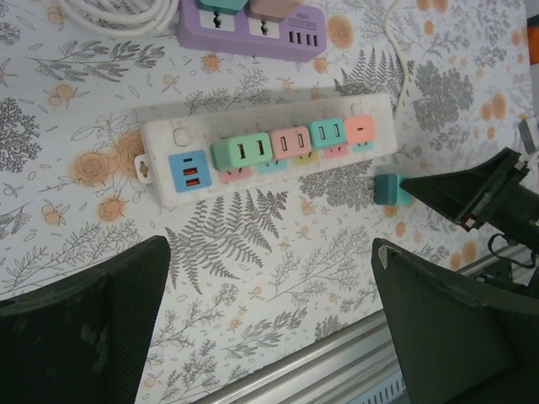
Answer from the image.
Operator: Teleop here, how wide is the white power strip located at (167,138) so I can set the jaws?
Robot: 0.077m
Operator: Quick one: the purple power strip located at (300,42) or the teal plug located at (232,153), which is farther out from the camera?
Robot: the purple power strip
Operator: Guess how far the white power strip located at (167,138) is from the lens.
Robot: 0.288m
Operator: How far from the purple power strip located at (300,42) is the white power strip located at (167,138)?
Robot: 0.180m
